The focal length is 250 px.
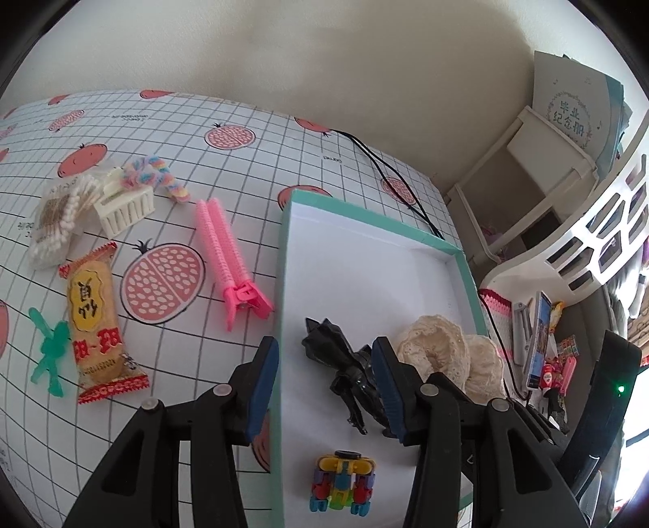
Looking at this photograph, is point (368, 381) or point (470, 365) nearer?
point (368, 381)

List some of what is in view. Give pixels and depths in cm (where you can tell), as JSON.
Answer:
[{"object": "bench", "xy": [243, 163], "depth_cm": 25.2}, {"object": "colourful block toy", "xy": [343, 483], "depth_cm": 10.5}, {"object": "snack packet", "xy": [95, 321]}, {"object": "pink hair clip", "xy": [227, 260], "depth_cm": 16.3}]

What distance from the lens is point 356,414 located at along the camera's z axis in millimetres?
146

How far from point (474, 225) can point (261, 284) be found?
43.3 centimetres

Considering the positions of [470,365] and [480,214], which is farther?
[480,214]

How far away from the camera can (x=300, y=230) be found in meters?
0.230

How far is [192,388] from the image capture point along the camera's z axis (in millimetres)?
133

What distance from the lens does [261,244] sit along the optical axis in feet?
0.683

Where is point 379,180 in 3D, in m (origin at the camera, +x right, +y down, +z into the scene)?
(0.087, -0.152, 0.354)

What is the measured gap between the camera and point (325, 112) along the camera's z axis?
39.8cm

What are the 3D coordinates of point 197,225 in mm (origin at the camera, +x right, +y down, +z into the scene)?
(-99, -43, 176)

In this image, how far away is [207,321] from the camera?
15.9 centimetres

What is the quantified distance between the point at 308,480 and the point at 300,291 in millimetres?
145

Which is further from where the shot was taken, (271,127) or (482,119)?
(482,119)

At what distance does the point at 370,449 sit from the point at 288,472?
0.211 feet

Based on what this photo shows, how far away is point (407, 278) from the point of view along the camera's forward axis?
26.0 cm

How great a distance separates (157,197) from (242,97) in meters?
0.318

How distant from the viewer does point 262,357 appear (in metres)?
0.088
